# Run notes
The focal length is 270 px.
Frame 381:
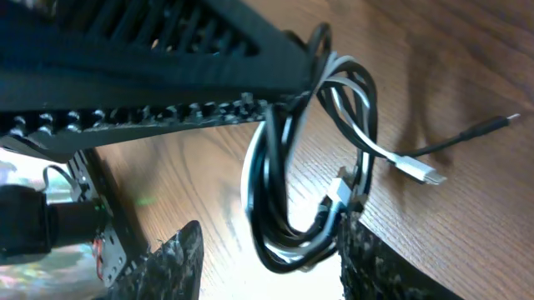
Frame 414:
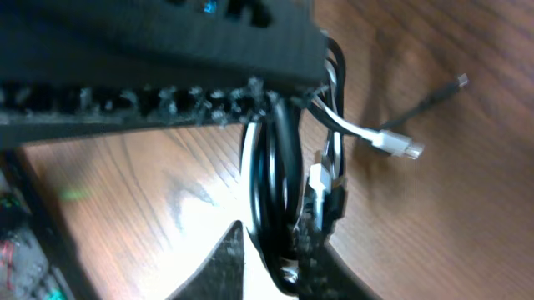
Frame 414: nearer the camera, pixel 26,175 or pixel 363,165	Pixel 363,165
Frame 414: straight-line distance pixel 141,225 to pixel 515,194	32.2 cm
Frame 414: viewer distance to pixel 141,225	29.0 cm
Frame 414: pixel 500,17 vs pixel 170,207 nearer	Pixel 500,17
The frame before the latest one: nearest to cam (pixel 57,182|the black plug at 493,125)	The black plug at 493,125
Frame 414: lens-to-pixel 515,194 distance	17.5 cm
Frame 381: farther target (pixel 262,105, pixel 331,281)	Pixel 331,281
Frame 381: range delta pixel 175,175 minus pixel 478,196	17.7 cm
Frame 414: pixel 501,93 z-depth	18.3 cm
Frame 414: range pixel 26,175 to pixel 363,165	43.4 cm
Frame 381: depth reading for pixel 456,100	19.6 cm
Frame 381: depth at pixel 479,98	18.9 cm
